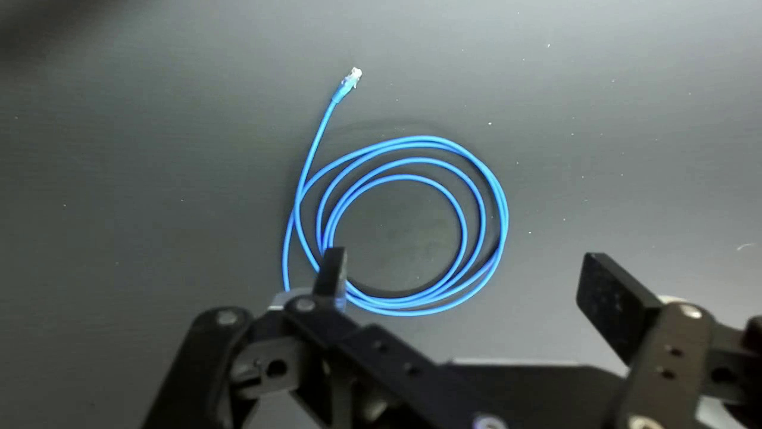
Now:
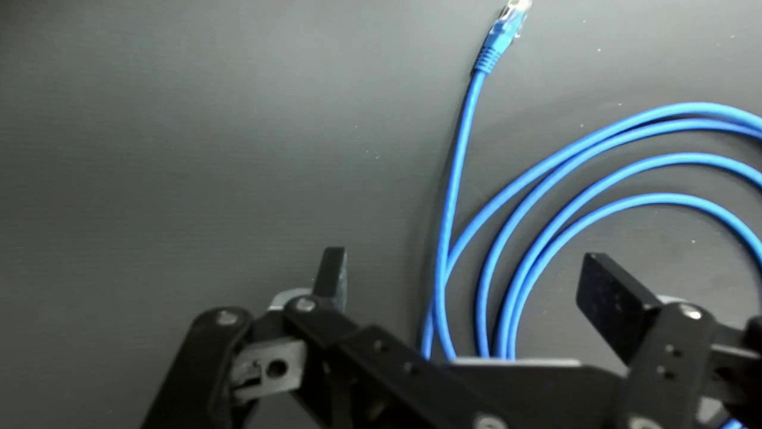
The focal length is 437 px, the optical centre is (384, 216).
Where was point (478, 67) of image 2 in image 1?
[332, 99]
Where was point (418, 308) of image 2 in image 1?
[288, 208]
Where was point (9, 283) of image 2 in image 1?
[79, 159]
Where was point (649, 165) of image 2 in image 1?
[411, 161]
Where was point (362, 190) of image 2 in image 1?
[267, 146]
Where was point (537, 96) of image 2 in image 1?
[362, 116]
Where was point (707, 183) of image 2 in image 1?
[440, 174]
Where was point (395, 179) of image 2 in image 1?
[284, 144]
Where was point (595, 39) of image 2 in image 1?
[396, 94]
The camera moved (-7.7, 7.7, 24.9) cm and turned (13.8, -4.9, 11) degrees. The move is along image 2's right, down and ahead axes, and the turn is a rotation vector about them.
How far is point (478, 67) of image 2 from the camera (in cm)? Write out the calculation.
Match in image 1: (332, 99)
Lens distortion: small
Corrected for the turn = (332, 99) rotated by (-13.8, 4.9, -11) degrees = (360, 215)
Parallax in y = 215 - 67 = 148 px
Pixels from centre = 215 - 216 = -1 px
Depth = (focal length * move down - pixels from centre * move ahead) / parallax = (437 * 7.7 - (-1) * 24.9) / 148 = (3364.9 - (-24.9)) / 148 = 3389.8 / 148 = 22.9 cm
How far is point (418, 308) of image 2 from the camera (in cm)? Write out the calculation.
Match in image 1: (288, 208)
Lens distortion: small
Corrected for the turn = (288, 208) rotated by (-13.8, 4.9, -11) degrees = (335, 329)
Parallax in x = 335 - 418 = -83 px
Pixels from centre = 335 - 384 = -49 px
Depth = (focal length * move right - pixels from centre * move ahead) / parallax = (437 * (-7.7) - (-49) * 24.9) / (-83) = (-3364.9 - (-1220.1)) / (-83) = -2144.8 / (-83) = 25.8 cm
